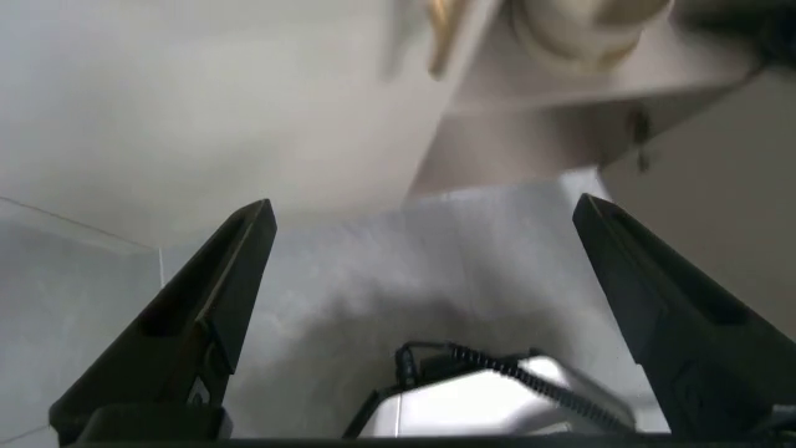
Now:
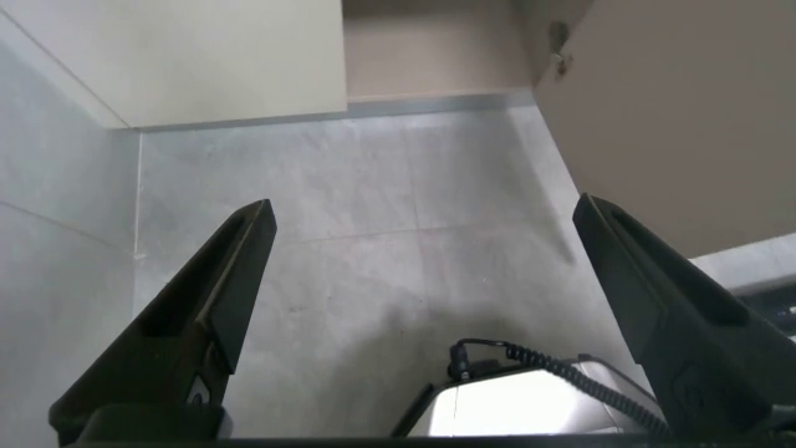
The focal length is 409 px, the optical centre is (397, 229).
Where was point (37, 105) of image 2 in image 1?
[55, 279]
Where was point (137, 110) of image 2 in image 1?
[162, 241]
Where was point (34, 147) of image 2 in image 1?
[58, 335]
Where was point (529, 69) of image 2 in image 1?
[594, 145]
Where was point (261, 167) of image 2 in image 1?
[300, 269]
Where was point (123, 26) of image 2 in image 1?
[161, 198]
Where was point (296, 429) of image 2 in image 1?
out of view
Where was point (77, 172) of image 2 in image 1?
[104, 332]
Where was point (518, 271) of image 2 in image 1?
[583, 359]
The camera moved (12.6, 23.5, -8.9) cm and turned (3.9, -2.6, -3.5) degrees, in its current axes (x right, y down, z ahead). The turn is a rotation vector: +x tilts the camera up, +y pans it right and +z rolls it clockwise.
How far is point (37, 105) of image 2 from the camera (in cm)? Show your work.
Match in image 1: (55, 279)
Lens distortion: small
Corrected for the turn = (55, 279) rotated by (-3.9, 2.6, 3.5) degrees = (79, 285)
Parallax in y = 285 - 105 = 180 px
Pixels from centre = 285 - 229 = 56 px
Depth = (focal length * move down - pixels from centre * move ahead) / parallax = (409 * 23.5 - 56 * (-8.9)) / 180 = (9611.5 - (-498.4)) / 180 = 10109.9 / 180 = 56.2 cm
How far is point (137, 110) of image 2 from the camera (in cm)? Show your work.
Match in image 1: (162, 241)
Lens distortion: small
Corrected for the turn = (162, 241) rotated by (-3.9, 2.6, 3.5) degrees = (184, 255)
Parallax in y = 255 - 110 = 145 px
Pixels from centre = 255 - 229 = 26 px
Depth = (focal length * move down - pixels from centre * move ahead) / parallax = (409 * 23.5 - 26 * (-8.9)) / 145 = (9611.5 - (-231.4)) / 145 = 9842.9 / 145 = 67.9 cm
